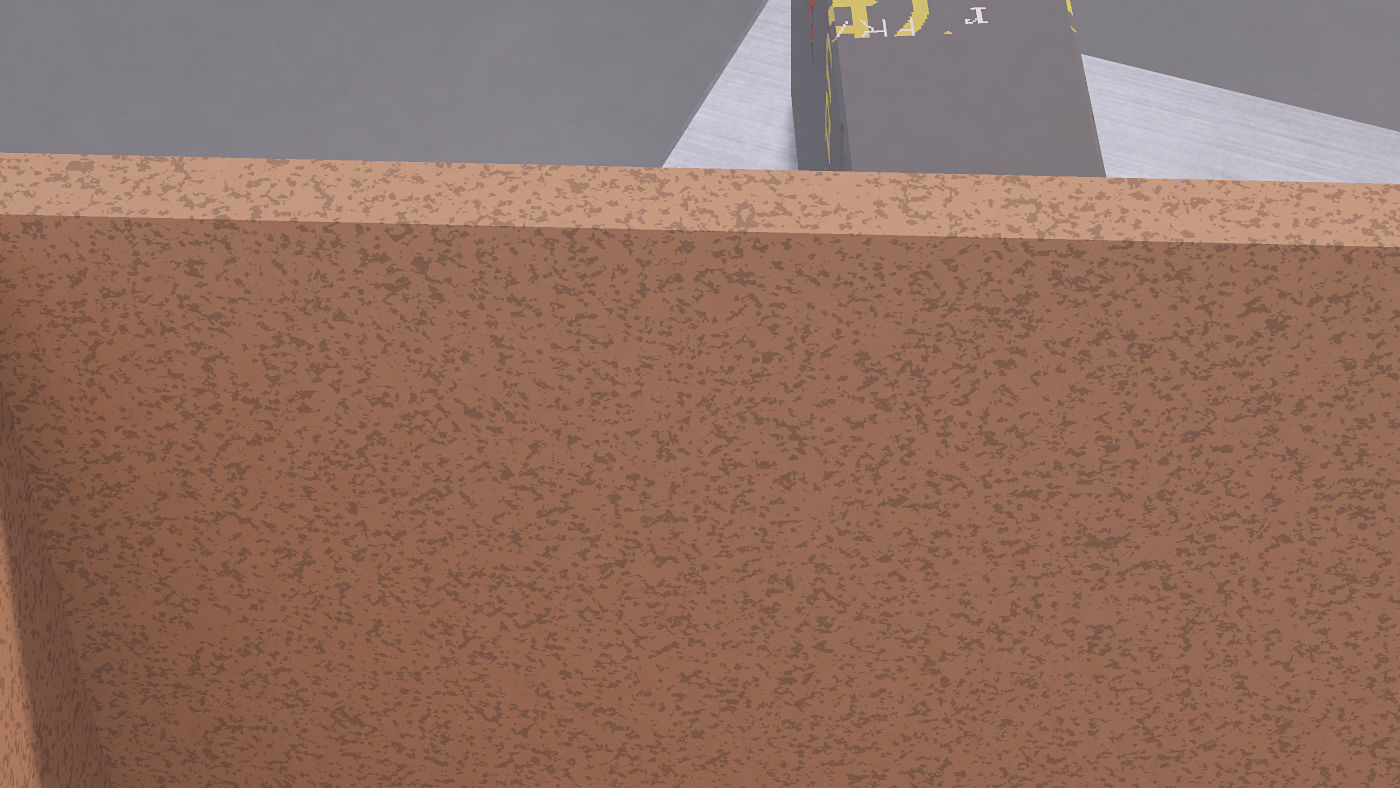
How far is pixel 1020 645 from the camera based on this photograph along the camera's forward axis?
34.8cm

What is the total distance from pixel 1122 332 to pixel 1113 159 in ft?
0.851

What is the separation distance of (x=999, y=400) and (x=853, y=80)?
13.2 cm

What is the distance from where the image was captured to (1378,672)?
1.142 feet

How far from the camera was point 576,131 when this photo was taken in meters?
1.751

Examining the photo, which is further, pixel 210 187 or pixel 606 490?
pixel 606 490

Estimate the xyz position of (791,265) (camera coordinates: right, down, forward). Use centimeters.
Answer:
(1.0, -1.3, 30.6)

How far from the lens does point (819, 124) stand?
1.603ft

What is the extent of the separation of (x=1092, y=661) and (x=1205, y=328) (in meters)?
0.057

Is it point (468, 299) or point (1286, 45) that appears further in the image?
point (1286, 45)

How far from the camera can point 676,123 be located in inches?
69.07

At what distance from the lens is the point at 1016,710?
35.7 centimetres

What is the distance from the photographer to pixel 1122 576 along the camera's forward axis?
33.8 centimetres

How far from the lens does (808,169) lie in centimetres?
52.7

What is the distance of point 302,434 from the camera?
1.078ft

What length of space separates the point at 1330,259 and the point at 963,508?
0.053 m

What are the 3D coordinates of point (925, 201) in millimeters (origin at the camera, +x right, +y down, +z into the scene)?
(23, -20, 305)

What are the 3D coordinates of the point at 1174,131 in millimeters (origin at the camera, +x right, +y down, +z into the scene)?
(92, -51, 570)

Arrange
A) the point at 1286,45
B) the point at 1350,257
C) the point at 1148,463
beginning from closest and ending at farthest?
the point at 1350,257 → the point at 1148,463 → the point at 1286,45

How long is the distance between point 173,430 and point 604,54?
1.487 meters

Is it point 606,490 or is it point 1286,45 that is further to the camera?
point 1286,45

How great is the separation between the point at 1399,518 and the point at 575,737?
0.344 ft

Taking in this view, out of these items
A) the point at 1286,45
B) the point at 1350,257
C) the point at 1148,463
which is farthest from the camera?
the point at 1286,45
